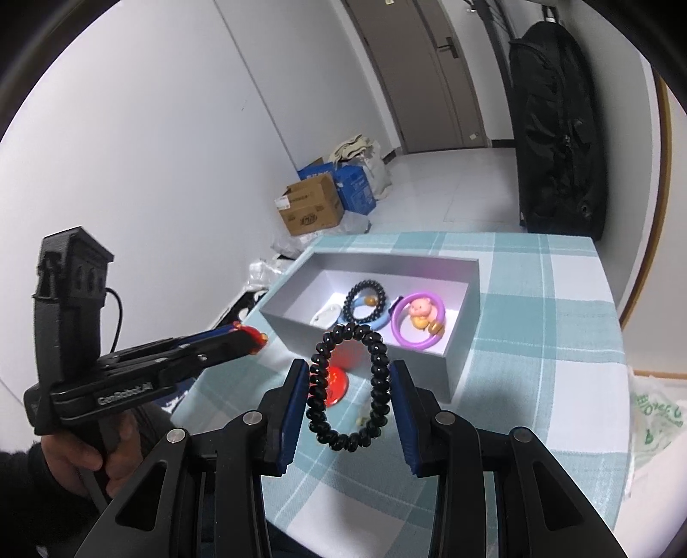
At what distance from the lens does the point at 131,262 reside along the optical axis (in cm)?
73.1

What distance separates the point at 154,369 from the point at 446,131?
2.632 m

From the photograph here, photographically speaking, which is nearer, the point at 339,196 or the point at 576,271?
the point at 576,271

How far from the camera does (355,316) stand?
0.288 metres

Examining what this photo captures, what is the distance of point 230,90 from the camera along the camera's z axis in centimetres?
89.2

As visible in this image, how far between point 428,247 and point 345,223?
955 mm

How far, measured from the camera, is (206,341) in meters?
0.149

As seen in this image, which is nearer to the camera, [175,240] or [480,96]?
[175,240]

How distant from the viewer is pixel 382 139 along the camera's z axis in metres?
2.139

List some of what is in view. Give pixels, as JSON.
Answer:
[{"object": "purple ring", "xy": [419, 324]}, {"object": "black beaded bracelet", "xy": [350, 386]}, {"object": "small pale trinket", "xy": [363, 421]}]

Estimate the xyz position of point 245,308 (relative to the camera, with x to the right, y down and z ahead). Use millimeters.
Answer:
(-459, 48, 1103)

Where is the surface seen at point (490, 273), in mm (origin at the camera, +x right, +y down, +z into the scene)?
(154, -27, 261)

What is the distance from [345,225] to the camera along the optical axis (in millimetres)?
1234

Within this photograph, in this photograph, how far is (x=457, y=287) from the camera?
8.73 inches

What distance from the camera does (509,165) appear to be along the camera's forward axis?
1471 millimetres

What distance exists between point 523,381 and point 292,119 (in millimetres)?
1617

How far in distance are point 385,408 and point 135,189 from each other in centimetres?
109.7

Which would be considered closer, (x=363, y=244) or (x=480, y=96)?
(x=363, y=244)
